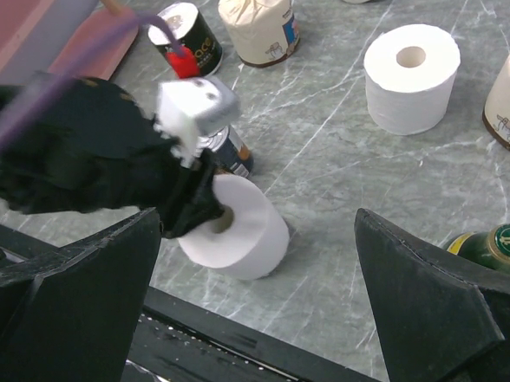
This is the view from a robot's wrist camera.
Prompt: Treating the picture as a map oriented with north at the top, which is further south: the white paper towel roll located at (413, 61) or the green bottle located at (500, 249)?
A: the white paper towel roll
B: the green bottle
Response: B: the green bottle

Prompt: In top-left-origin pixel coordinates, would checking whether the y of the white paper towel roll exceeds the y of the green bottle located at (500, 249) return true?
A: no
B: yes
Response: A: no

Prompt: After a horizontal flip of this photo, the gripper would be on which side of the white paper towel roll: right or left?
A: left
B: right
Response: B: right

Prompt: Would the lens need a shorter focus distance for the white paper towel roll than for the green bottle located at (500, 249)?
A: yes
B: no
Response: B: no

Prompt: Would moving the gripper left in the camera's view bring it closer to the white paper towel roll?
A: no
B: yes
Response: A: no

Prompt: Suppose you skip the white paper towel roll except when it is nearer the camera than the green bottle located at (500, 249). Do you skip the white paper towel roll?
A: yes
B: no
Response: A: yes

